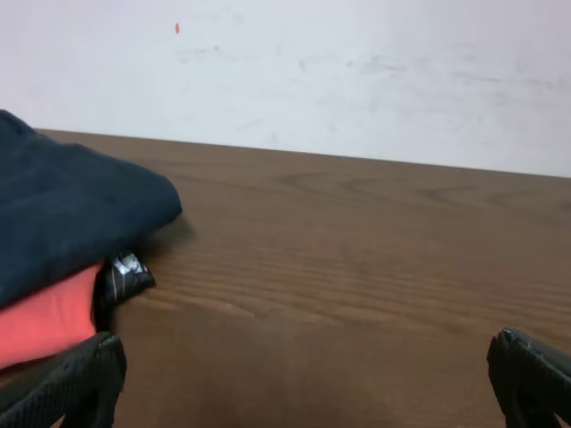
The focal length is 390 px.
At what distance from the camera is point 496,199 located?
520 millimetres

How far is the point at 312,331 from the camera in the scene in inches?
12.23

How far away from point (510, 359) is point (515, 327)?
0.954ft

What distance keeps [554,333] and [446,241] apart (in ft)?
0.46

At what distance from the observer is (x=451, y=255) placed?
0.41 meters

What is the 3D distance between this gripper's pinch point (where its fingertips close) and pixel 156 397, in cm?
20.5

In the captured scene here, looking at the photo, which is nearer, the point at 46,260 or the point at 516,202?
the point at 46,260

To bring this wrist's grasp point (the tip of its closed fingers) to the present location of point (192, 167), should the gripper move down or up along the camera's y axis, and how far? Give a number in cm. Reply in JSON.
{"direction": "up", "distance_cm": 9.9}

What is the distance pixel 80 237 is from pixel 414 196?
15.61 inches

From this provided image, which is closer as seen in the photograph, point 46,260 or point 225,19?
point 46,260

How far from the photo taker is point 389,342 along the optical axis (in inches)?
11.92

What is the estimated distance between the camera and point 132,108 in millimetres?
604

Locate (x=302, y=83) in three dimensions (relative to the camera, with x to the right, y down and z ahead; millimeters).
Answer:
(26, -189, 561)

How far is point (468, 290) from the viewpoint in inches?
14.12

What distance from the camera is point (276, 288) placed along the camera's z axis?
1.152 ft

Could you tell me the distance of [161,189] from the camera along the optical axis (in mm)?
339

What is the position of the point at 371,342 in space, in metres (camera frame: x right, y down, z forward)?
(0.069, 0.103, 0.302)

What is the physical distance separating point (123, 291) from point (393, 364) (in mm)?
221

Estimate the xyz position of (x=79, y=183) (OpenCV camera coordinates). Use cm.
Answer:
(-16.9, -2.5, 32.7)

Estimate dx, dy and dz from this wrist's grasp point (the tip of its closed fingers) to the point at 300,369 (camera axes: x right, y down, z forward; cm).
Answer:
(0.6, 7.9, 18.5)

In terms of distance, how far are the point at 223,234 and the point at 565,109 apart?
0.53 metres

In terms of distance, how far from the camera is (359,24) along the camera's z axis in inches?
20.30

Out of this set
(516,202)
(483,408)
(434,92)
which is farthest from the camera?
(434,92)

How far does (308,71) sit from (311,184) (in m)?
0.17

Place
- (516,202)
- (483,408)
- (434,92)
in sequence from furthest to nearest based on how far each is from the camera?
(434,92) → (516,202) → (483,408)

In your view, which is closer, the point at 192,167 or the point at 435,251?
the point at 435,251

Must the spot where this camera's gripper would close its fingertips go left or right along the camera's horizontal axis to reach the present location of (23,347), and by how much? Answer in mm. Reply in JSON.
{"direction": "left", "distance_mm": 164}
